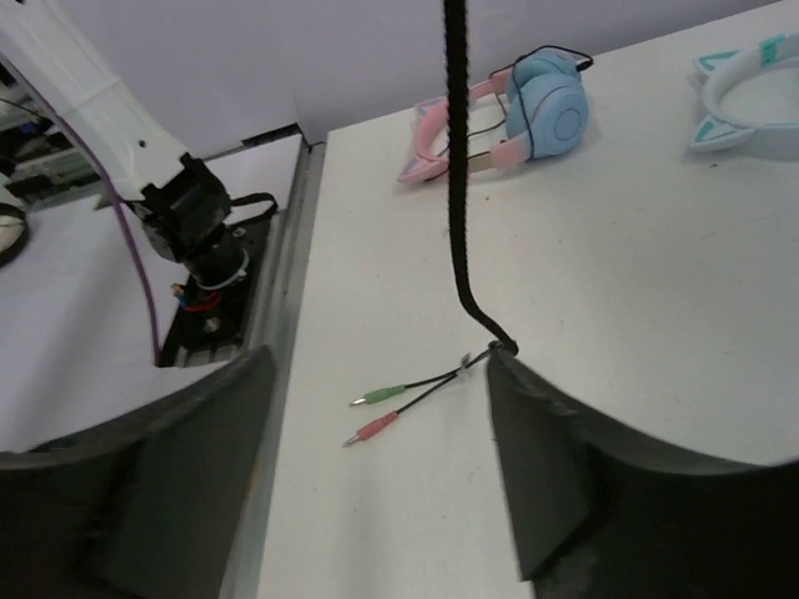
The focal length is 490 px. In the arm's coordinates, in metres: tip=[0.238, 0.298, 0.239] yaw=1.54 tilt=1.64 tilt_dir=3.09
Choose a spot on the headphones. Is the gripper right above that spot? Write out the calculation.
Headphones: at (547, 102)
Where the gripper would land: (476, 568)
Error right in the picture: about 0.126 m
Error up in the picture: about 0.396 m
Picture right, in the arm's axes = (cos(yaw), sin(yaw)) = (cos(1.54), sin(1.54)) = (0.031, 1.000)
Picture up, in the arm's axes = (-sin(yaw), cos(yaw)) = (-1.000, 0.031)
Move = error right * picture right + error up * picture up = 0.126 * (0.031, 1.000) + 0.396 * (-1.000, 0.031) = (-0.392, 0.138) m
New position = tip + move = (0.238, 0.298) + (-0.392, 0.138) = (-0.154, 0.436) m
Distance to move = sqrt((-0.392)^2 + 0.138^2) = 0.416 m
Lined up (within 0.02 m)? 0.416 >= 0.02, so no
